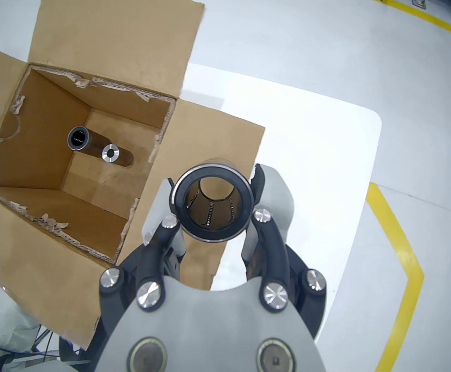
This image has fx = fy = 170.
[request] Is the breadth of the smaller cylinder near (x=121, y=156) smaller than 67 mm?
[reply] yes
